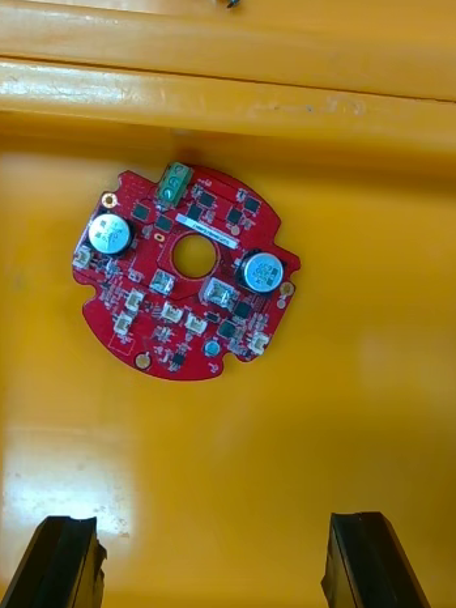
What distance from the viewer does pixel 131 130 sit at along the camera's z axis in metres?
0.163

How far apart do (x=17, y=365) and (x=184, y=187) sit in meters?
0.110

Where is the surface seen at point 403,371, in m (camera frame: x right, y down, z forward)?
(0.081, 0.032, 0.240)

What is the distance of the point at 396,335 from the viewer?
236 mm

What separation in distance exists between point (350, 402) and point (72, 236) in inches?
5.79

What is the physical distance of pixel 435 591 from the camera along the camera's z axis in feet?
0.891

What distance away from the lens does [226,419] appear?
24.2 cm

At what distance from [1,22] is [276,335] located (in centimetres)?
15.7

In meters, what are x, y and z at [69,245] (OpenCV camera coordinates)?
(-0.068, -0.025, 0.219)

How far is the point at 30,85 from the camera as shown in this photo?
146 millimetres

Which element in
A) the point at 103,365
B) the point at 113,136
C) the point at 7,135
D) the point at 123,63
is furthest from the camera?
the point at 103,365

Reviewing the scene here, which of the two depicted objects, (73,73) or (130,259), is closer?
(73,73)

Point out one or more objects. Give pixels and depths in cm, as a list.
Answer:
- round red circuit board [169,279]: 21.7 cm

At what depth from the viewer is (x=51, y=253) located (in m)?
0.219

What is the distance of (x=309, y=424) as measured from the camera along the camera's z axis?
0.245 m

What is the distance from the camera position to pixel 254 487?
25.1 cm

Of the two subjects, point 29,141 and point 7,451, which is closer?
point 29,141

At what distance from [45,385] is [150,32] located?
15.9cm
